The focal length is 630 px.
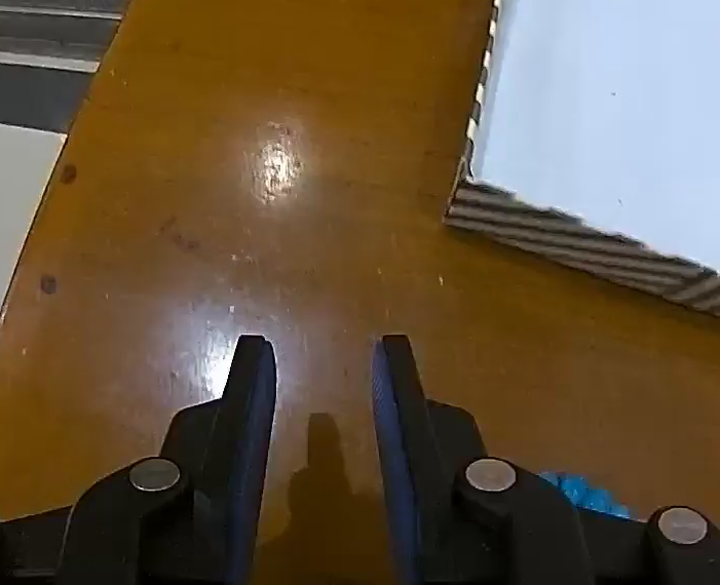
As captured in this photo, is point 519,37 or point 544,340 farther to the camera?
point 519,37

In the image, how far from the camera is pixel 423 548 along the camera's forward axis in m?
0.076

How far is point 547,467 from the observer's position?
18.6cm

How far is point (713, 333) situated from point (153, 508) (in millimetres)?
195

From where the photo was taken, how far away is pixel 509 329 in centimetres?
19.8

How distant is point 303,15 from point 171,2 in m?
0.056

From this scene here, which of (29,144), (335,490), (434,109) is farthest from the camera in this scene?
(29,144)

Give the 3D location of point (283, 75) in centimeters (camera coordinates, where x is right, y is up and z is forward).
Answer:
(-2.8, 7.9, 22.0)

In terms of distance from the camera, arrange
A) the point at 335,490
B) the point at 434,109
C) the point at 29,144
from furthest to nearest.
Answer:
1. the point at 29,144
2. the point at 434,109
3. the point at 335,490

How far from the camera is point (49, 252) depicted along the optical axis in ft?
0.651

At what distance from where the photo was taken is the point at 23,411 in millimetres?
184

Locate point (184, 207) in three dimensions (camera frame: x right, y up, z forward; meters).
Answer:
(-0.059, 0.028, 0.205)

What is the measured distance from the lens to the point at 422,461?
3.51 inches

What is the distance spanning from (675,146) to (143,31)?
21.3 centimetres

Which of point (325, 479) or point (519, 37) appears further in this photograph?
point (519, 37)

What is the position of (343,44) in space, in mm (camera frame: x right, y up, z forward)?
(-6, 93, 225)

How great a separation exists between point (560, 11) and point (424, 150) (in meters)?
0.086

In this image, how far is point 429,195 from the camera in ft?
0.687

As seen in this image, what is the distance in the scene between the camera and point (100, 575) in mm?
63

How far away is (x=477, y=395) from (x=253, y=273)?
80 mm

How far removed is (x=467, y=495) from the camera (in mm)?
80

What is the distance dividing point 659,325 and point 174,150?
0.589 feet

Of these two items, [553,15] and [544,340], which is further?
[553,15]
